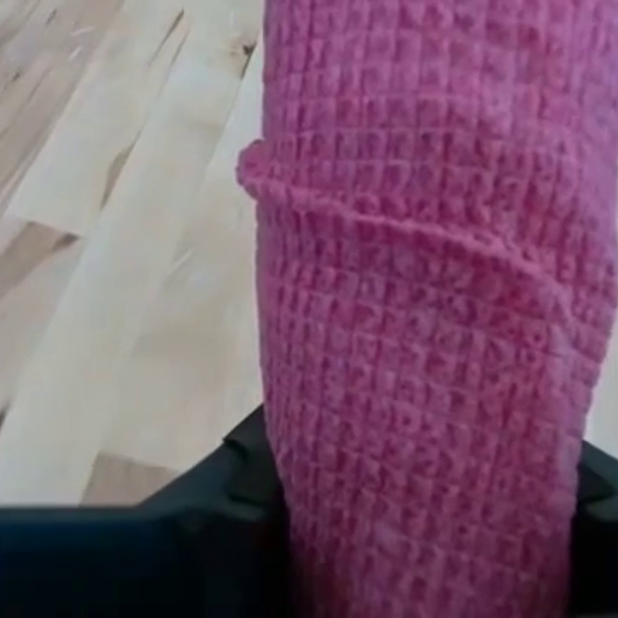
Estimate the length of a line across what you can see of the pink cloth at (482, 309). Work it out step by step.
Actual size ≈ 4.3 cm
Edge pixels: (260, 309), (613, 309)
Size in the image = 613 − 260 = 353 px
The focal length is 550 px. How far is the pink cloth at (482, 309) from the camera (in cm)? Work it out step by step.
Depth = focal length × actual size ÷ size in the image = 550 × 4.3 ÷ 353 = 6.7 cm
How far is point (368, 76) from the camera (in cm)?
6.2
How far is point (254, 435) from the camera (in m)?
0.075
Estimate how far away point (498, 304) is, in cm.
6.0
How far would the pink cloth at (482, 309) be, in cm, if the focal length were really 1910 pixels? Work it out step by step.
Depth = focal length × actual size ÷ size in the image = 1910 × 4.3 ÷ 353 = 23.3 cm
